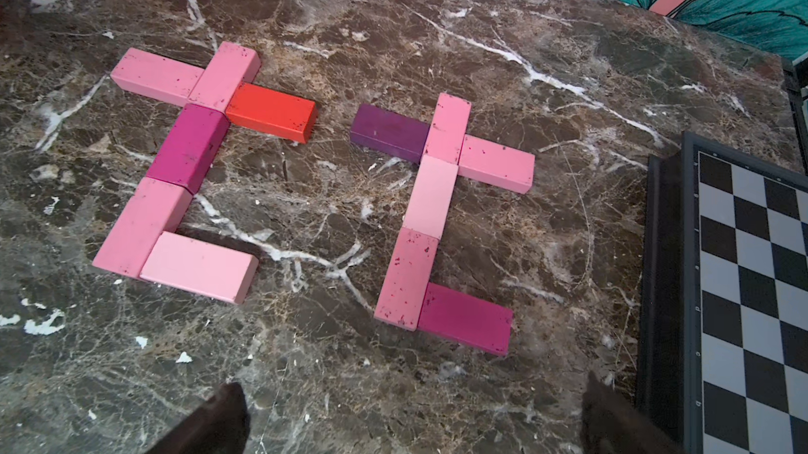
In 3D, how far are the fingertips from the black-and-white checkered board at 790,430?
Answer:
About 26.1 cm.
In 3D, how far are the fingertips from the magenta block at 193,140?
Answer:
About 23.5 cm.
In 3D, how far are the fingertips from the light pink block at 193,265?
Answer:
About 18.1 cm.
